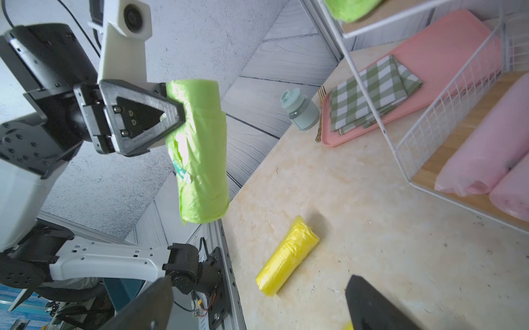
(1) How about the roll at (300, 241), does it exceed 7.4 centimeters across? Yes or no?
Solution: No
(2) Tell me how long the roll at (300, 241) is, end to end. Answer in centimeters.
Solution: 13.8
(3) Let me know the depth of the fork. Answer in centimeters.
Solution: 57.0
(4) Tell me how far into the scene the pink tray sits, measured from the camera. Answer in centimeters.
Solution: 35.7
